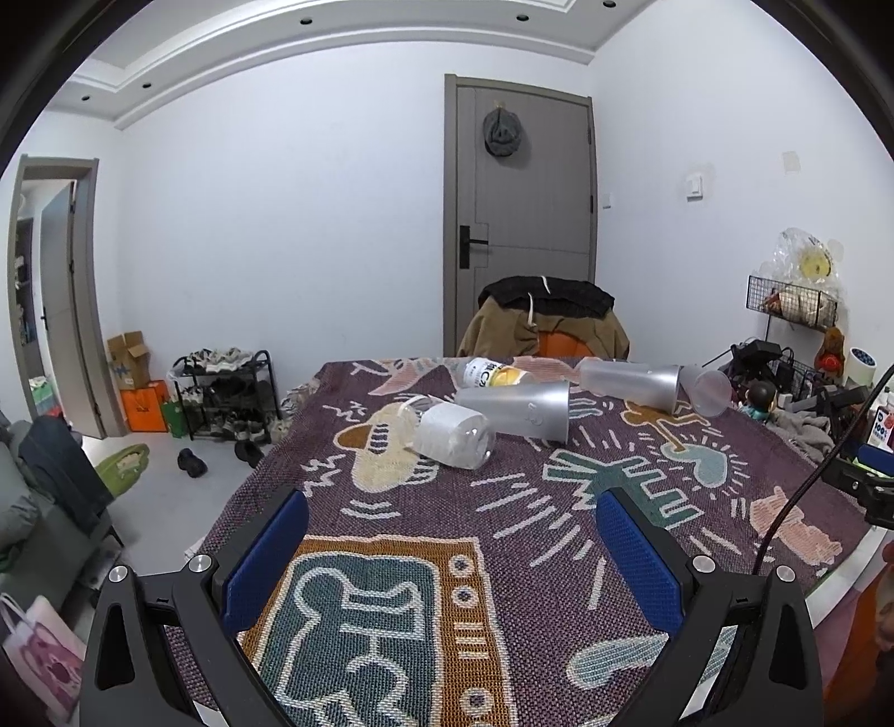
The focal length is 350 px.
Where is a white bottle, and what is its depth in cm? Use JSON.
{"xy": [445, 433], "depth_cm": 37.0}
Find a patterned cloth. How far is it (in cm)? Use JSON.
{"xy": [436, 594], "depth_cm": 22.9}
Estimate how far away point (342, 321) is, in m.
1.813
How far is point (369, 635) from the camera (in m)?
0.190
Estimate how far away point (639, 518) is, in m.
0.086
